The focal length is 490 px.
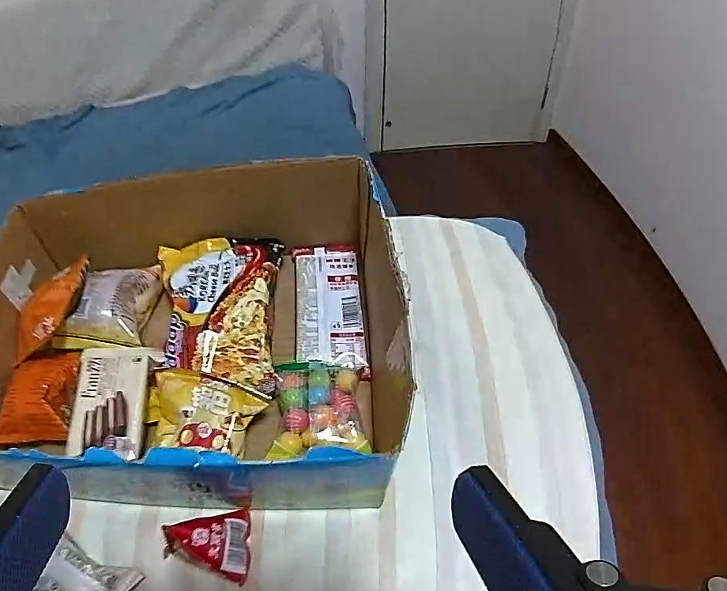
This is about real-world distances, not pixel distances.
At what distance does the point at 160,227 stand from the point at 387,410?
0.831 feet

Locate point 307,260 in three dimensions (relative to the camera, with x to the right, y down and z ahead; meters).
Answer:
(-0.047, -0.030, 0.414)

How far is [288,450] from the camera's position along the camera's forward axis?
300 mm

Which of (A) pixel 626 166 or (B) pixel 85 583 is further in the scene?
(A) pixel 626 166

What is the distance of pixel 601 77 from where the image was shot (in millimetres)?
1596

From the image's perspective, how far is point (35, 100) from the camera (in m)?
1.181

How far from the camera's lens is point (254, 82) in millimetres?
1305

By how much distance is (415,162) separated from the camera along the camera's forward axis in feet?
6.143

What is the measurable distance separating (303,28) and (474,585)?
58.52 inches

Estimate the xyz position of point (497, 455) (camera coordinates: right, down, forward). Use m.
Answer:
(0.096, 0.107, 0.316)

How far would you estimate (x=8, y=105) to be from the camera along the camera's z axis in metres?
1.152

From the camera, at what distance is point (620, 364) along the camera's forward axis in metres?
1.350

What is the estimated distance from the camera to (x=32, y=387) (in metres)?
0.295

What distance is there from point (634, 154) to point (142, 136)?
166.1 cm

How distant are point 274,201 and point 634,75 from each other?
1.661 m

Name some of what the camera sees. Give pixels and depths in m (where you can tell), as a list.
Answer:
- red triangular packet (211,543): 0.254 m
- white packet (80,590): 0.245 m
- cardboard box (384,286)

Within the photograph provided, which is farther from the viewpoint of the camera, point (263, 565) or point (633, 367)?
point (633, 367)

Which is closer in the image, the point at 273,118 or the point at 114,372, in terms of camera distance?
the point at 114,372
